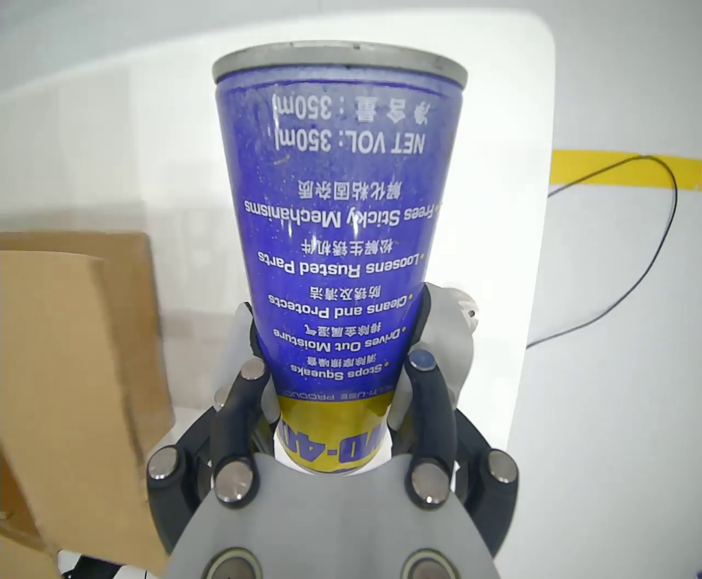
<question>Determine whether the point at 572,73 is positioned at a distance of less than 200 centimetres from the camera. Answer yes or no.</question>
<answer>yes</answer>
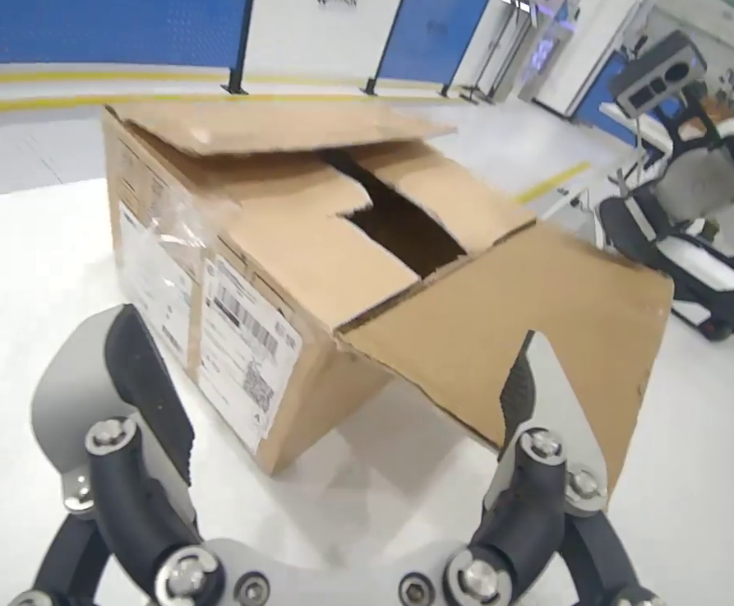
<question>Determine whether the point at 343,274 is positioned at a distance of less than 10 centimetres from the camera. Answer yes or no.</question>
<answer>no</answer>
